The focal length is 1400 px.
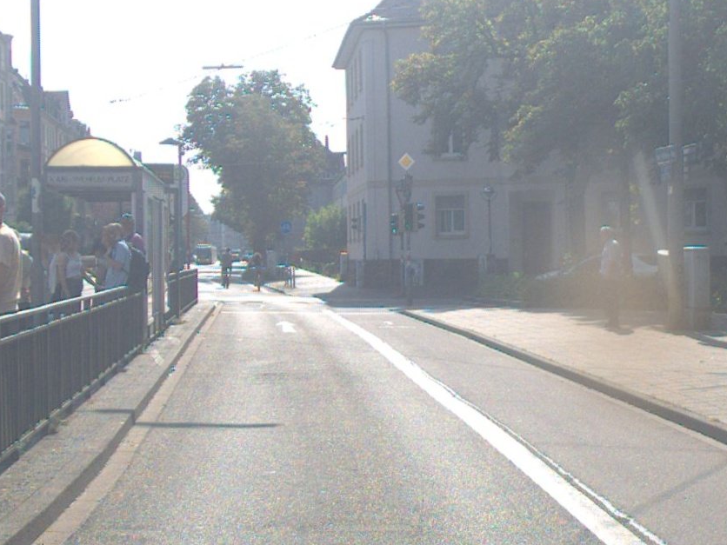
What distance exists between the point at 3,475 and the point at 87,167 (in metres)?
12.0

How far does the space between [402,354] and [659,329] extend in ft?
15.8

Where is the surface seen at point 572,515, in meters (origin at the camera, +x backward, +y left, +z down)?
(-8.25, -1.23, 1.37)

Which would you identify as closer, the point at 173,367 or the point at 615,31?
the point at 173,367

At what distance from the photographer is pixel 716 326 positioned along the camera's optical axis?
75.9ft

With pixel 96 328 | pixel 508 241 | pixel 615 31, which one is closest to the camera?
pixel 96 328

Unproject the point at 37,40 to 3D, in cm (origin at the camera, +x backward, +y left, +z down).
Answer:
(-1151, 262, -179)

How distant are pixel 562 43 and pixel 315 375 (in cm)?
2229

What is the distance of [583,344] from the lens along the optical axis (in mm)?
21346

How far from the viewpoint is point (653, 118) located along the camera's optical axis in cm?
2862

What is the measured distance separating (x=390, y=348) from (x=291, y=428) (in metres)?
9.85

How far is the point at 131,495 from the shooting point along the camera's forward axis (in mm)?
9023

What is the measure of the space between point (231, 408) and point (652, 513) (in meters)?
6.14

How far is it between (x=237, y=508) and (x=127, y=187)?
12.5 m

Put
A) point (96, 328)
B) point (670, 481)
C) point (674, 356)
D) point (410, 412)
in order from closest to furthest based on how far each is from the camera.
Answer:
1. point (670, 481)
2. point (410, 412)
3. point (96, 328)
4. point (674, 356)

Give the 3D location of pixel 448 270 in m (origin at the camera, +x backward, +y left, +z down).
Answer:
(-57.03, -3.44, -0.06)

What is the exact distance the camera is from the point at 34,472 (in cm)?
911

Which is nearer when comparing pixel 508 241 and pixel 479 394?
pixel 479 394

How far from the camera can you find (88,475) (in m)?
9.30

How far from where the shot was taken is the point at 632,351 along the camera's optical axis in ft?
63.3

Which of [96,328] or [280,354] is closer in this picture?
[96,328]

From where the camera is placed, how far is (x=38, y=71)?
11.6m

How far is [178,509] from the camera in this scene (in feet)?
28.6
